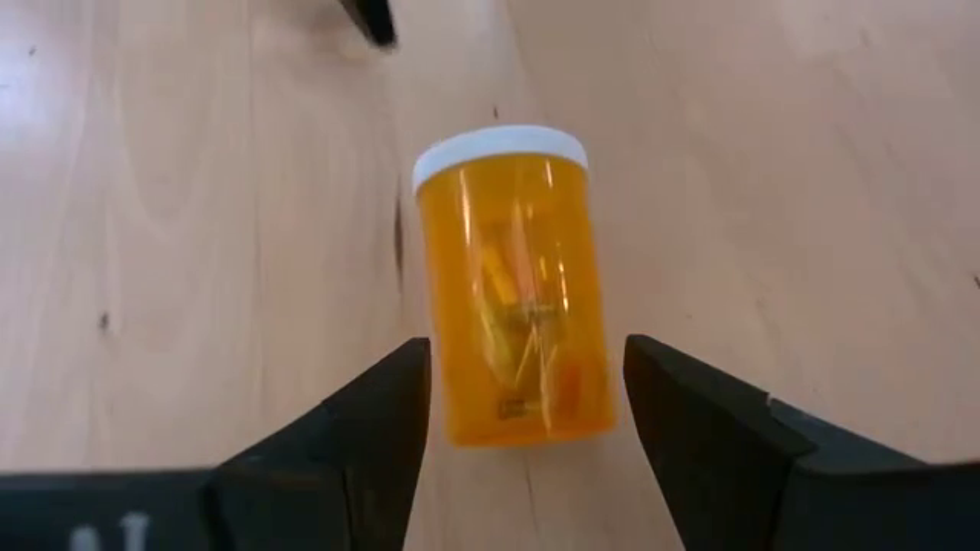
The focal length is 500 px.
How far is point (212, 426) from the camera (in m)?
0.13
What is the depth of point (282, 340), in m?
0.14
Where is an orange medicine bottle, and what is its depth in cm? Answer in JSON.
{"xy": [513, 291], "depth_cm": 9.4}
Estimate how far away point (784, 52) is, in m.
0.17
